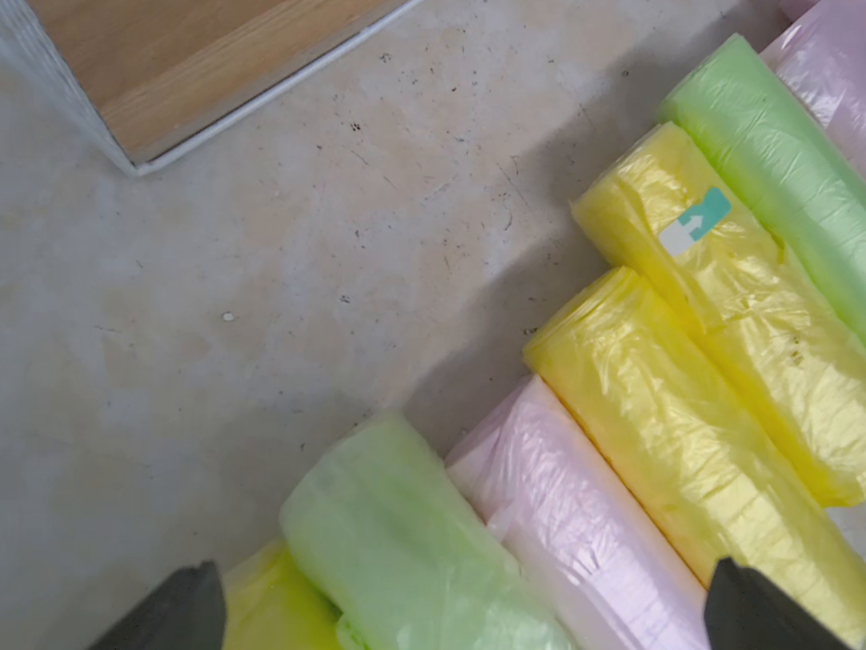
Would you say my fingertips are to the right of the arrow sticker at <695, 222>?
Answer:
no
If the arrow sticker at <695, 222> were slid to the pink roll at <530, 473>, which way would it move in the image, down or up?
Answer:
down
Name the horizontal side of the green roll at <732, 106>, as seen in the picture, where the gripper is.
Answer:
left
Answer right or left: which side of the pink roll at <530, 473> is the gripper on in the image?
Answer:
left
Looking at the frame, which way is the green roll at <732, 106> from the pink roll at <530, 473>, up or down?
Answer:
up
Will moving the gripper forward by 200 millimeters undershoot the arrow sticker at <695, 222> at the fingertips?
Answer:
no
